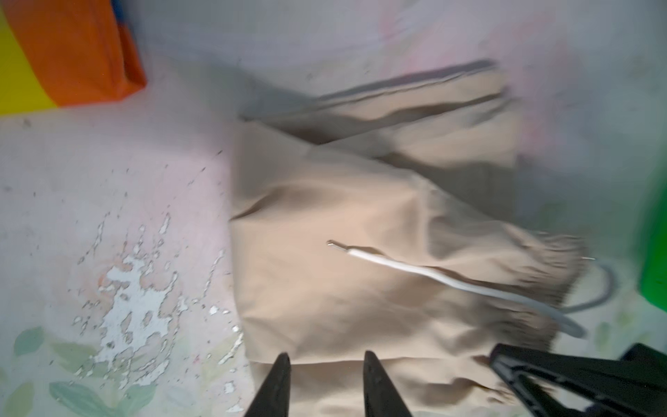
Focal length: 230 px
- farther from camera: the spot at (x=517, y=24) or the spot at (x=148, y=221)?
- the spot at (x=517, y=24)
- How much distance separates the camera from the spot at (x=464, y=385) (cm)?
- 19.6 cm
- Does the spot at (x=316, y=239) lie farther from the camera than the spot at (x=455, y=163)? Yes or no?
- no
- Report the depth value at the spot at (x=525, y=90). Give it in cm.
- 22.5 cm
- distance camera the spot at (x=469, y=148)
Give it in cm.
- 21.0 cm
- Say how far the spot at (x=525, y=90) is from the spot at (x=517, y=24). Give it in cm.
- 5.3 cm
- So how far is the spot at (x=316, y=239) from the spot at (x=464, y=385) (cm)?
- 16.9 cm
